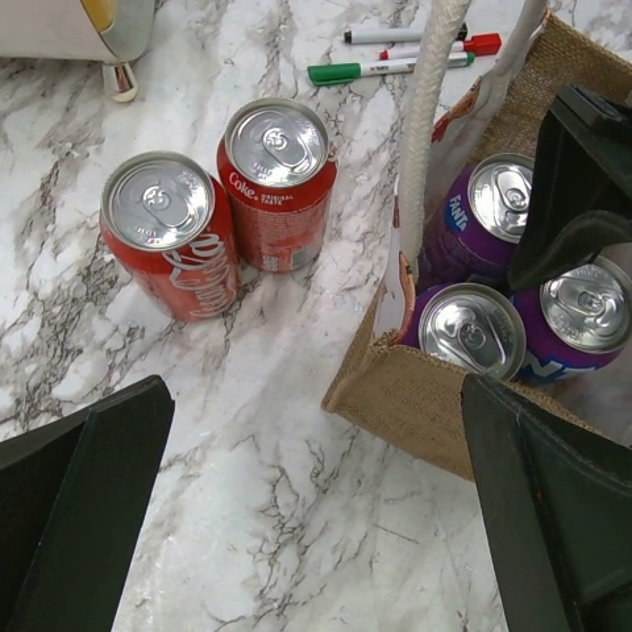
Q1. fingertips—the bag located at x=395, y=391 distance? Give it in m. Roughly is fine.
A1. 0.11 metres from the fingertips.

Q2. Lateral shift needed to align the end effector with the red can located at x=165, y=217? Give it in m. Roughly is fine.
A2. Around 0.08 metres to the left.

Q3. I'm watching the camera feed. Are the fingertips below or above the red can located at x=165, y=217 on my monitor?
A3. In the camera image, the fingertips are below the red can located at x=165, y=217.

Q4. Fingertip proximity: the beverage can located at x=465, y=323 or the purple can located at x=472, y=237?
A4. The beverage can is nearer.

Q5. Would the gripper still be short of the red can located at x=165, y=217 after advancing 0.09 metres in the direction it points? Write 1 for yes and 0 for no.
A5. 1

